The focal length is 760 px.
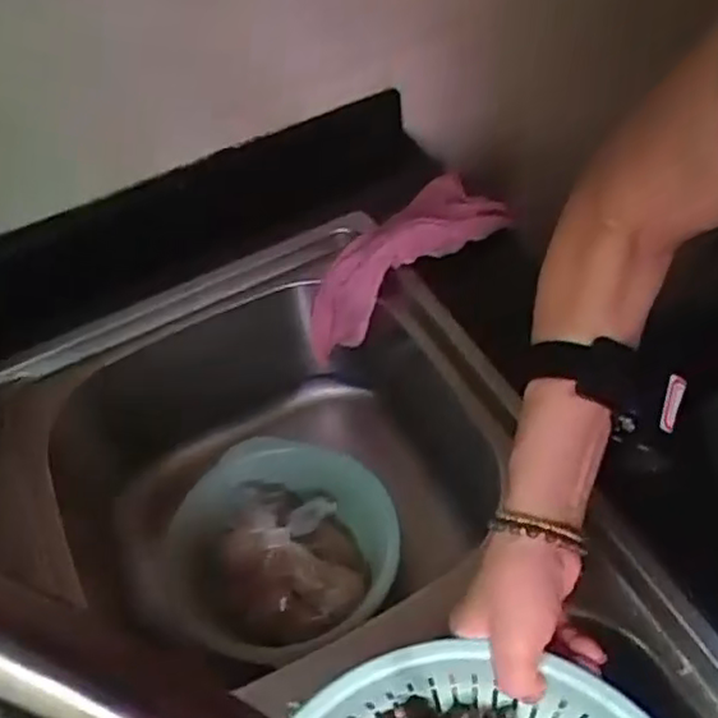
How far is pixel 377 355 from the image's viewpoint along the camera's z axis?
29.98 inches

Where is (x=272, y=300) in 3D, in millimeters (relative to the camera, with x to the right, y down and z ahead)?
(-79, -53, 696)

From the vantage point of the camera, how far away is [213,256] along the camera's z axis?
0.722m

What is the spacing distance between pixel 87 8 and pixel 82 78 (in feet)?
0.553

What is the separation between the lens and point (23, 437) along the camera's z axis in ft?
2.045

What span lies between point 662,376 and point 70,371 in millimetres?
471

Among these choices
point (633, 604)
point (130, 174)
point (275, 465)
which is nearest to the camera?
point (633, 604)

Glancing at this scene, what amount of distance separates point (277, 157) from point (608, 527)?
450 millimetres

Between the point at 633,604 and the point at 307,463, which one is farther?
the point at 307,463

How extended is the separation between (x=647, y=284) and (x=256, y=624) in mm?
404

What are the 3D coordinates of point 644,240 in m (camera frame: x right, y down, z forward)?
(0.157, -0.065, 0.417)

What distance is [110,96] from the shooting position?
82.7 centimetres

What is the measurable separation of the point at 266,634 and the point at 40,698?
1.598ft

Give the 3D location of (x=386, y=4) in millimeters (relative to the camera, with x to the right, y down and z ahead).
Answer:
(25, -321, 686)

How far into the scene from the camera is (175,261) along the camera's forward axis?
703 millimetres

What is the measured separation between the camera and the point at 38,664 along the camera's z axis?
0.154 m

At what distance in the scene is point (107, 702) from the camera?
157 mm

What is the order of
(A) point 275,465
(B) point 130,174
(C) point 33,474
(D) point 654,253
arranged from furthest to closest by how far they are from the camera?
(B) point 130,174 > (A) point 275,465 > (C) point 33,474 > (D) point 654,253

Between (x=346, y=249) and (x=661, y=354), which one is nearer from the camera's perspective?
(x=661, y=354)

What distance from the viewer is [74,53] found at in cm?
75.7

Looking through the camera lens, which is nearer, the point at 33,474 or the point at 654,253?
the point at 654,253

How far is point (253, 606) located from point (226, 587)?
0.090ft

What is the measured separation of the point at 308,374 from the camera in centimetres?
77.4
